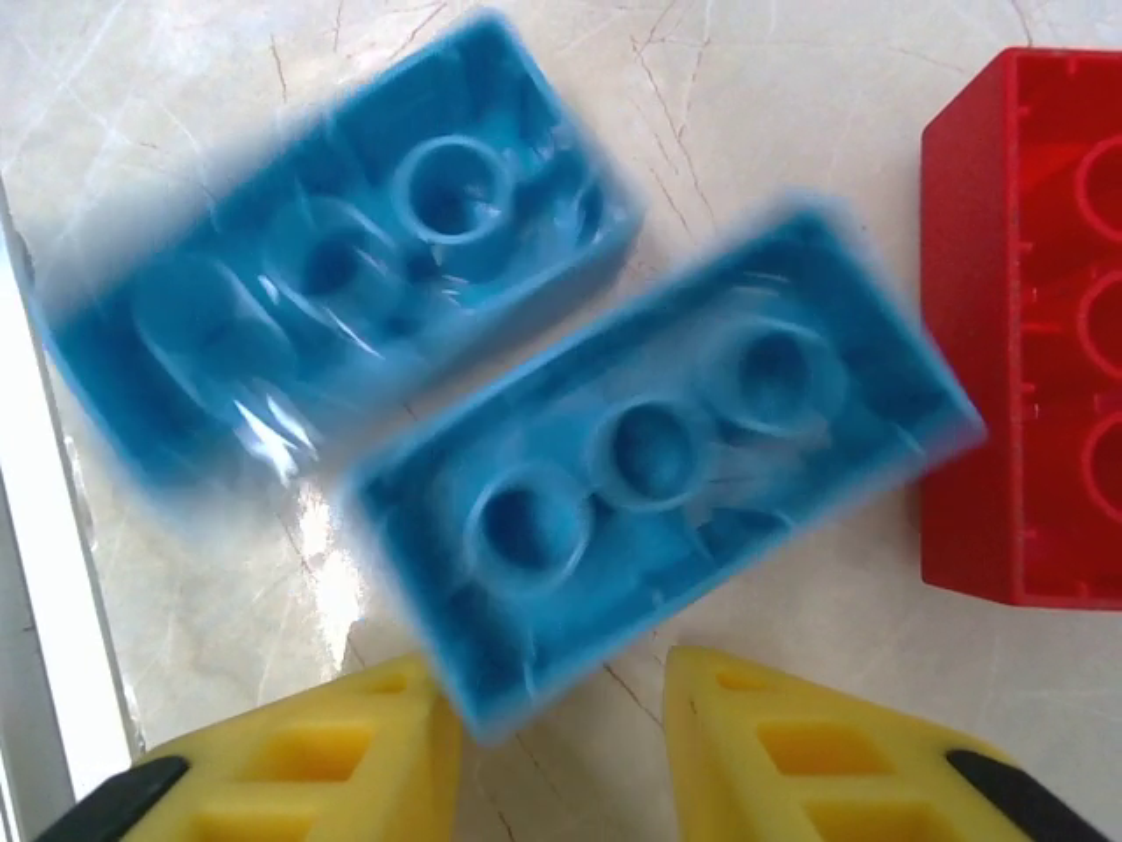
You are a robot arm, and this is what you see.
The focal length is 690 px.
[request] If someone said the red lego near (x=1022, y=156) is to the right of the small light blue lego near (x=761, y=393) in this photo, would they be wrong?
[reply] no
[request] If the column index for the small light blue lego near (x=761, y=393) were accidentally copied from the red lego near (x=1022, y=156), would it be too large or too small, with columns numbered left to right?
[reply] too large
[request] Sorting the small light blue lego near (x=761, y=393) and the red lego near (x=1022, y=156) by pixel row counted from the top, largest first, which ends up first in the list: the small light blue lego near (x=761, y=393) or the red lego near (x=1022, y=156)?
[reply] the small light blue lego
